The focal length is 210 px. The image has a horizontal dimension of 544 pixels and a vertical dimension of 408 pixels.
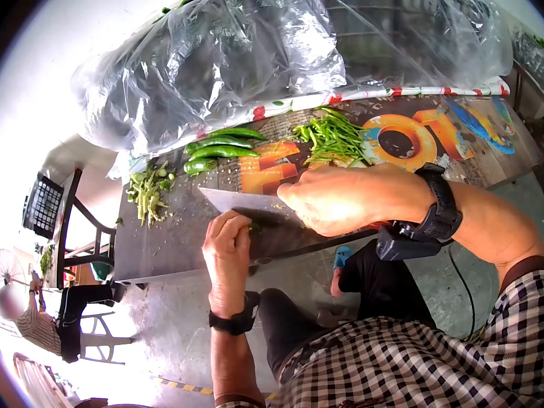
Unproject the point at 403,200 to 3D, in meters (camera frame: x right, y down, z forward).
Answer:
(0.096, -0.003, 0.133)

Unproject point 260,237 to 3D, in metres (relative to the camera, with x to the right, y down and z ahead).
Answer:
(-0.018, 0.051, 0.317)

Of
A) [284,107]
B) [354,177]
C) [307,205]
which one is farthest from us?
[284,107]

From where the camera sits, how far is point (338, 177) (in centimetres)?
17.2

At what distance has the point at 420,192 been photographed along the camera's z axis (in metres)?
0.129

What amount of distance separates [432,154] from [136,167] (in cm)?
68.4

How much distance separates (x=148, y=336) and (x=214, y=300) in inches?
54.14

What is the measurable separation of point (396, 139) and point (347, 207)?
260 millimetres

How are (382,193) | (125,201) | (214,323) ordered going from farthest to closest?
(125,201)
(214,323)
(382,193)

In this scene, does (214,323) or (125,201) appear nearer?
(214,323)

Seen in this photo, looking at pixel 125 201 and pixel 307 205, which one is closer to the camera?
pixel 307 205

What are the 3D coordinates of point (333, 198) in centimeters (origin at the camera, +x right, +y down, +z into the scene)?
(5.0, -0.5, 16.6)

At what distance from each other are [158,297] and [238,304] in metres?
1.244

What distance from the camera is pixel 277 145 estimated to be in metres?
0.379

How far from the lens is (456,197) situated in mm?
119

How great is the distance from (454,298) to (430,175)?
107.3cm

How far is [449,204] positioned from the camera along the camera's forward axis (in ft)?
0.373

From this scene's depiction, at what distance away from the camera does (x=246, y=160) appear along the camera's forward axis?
1.267 ft

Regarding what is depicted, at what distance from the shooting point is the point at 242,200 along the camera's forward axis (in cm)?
27.4

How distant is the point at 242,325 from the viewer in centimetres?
27.2

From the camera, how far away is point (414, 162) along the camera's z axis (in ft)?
0.946

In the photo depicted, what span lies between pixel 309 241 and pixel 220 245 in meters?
0.123

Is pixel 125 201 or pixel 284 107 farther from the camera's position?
pixel 125 201
